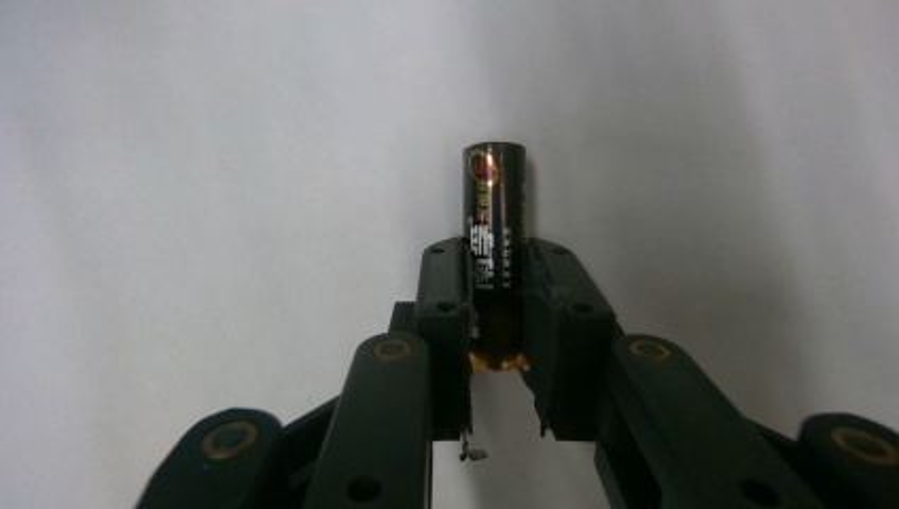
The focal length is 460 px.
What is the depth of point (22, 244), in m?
0.115
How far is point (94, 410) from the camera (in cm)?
11.5
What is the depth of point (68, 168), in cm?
11.4
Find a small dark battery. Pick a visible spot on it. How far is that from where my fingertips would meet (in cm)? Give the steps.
Where the fingertips would meet: pixel (485, 281), depth ≈ 11.2 cm
Small dark battery: pixel (490, 160), depth ≈ 8.8 cm
Ahead = object depth − fingertip depth = 8.8 − 11.2 = -2.4 cm
Right of the fingertips ≈ -0.1 cm
Down from the fingertips ≈ -2.5 cm
Straight-line distance = √(ahead² + right² + down²) = √((-2.4)² + (-0.1)² + (-2.5)²) = 3.5 cm
